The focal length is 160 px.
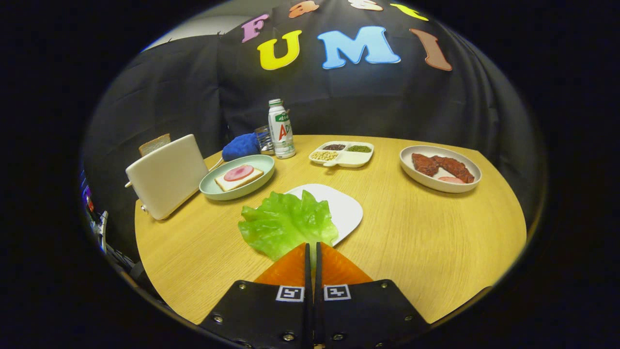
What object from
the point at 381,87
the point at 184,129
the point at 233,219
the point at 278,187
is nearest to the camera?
the point at 233,219

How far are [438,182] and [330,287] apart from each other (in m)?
0.251

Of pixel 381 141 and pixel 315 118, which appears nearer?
pixel 381 141

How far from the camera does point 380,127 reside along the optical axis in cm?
53.9

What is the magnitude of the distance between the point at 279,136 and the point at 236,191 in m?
0.237

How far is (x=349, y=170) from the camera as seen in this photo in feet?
1.133

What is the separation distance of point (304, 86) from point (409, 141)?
22.79 inches

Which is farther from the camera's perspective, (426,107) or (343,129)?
(343,129)

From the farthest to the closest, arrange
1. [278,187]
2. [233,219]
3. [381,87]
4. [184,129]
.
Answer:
[184,129] > [381,87] > [278,187] > [233,219]

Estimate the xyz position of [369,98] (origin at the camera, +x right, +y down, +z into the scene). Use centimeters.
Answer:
(21.5, -37.1, 51.7)

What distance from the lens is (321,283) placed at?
0.075 meters

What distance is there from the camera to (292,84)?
70.2 cm

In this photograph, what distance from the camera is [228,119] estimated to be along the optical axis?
818 mm

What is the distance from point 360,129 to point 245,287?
65.5 centimetres

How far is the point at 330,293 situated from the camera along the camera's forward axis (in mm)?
61

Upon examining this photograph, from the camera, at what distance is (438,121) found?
0.382 m

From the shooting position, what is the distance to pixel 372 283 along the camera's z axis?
0.065m

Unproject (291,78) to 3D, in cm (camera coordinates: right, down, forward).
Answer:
(-12.7, -64.1, 69.2)

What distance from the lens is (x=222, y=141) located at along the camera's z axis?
0.825 metres

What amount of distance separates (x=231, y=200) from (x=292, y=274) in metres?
0.265

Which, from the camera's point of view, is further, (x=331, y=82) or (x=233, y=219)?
(x=331, y=82)

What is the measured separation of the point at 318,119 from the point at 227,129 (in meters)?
0.574

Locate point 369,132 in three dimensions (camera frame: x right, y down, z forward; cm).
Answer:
(21.8, -22.0, 57.4)
